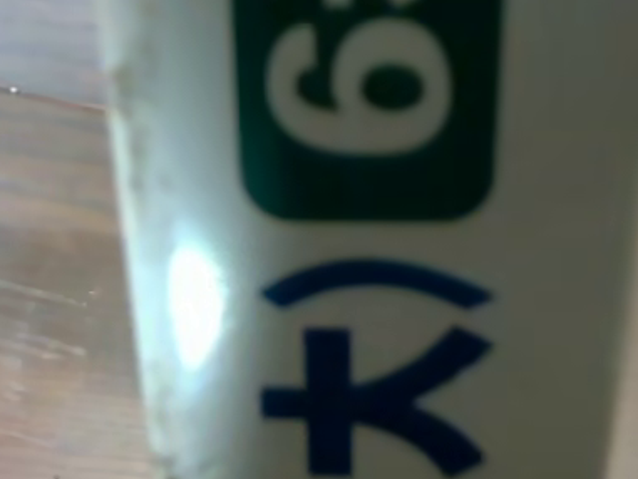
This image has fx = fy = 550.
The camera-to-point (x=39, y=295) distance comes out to 8.1 inches.
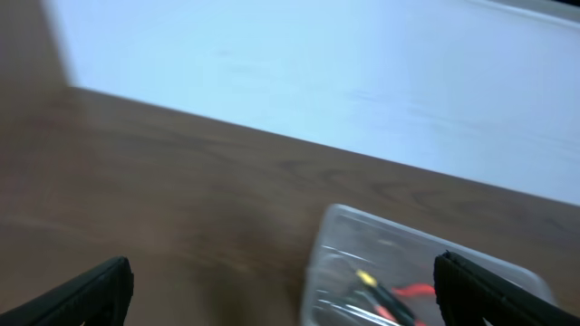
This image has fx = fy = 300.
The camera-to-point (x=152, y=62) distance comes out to 24.1 inches.
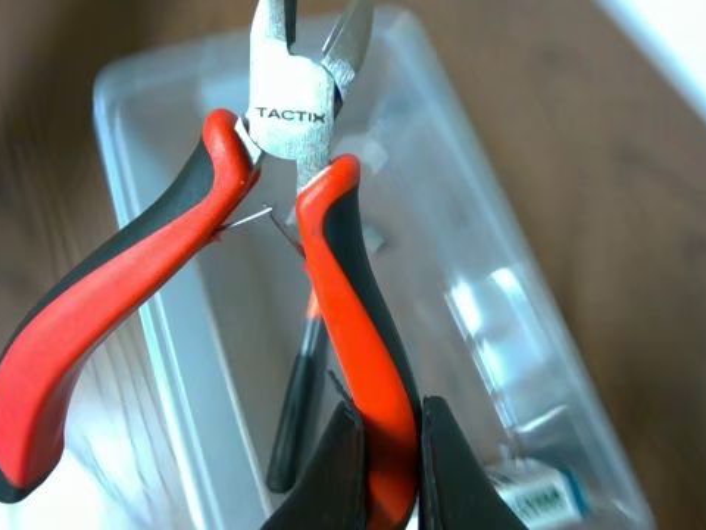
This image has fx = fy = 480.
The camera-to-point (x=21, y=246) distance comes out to 13.6 inches.
